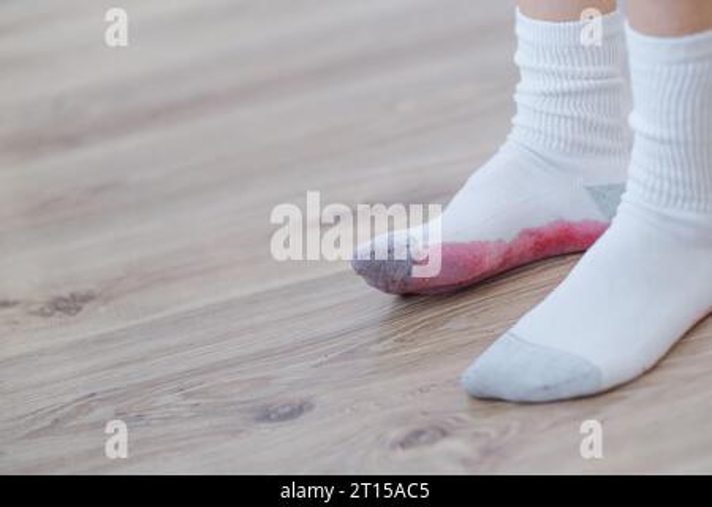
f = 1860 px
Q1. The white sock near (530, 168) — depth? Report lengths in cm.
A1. approximately 143 centimeters

